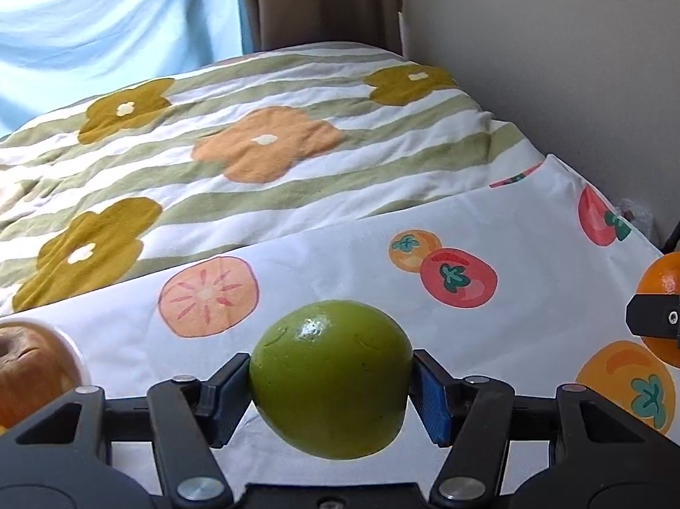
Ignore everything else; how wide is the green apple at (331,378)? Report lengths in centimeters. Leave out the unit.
4.9
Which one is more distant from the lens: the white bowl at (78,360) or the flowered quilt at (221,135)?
flowered quilt
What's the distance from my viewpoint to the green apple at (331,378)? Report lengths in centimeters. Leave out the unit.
12.1
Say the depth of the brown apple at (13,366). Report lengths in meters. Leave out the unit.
0.216
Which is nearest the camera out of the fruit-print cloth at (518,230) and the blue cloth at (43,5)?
fruit-print cloth
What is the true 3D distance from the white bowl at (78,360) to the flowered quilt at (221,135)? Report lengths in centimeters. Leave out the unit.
70.4
